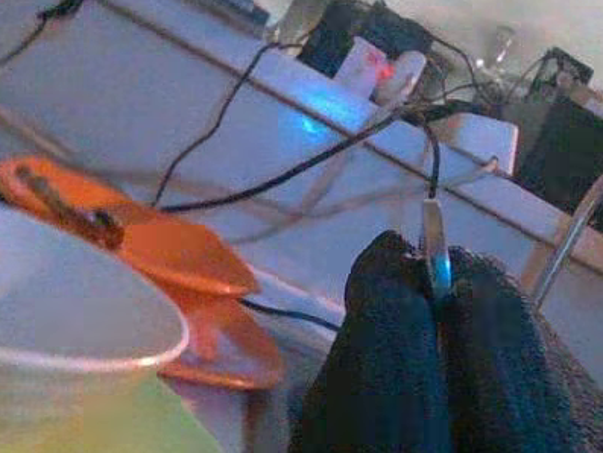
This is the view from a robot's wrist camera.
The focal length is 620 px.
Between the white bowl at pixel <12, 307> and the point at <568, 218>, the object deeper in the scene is the point at <568, 218>.
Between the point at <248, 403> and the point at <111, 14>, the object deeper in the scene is the point at <111, 14>.
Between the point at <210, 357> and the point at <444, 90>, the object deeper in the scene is the point at <444, 90>.
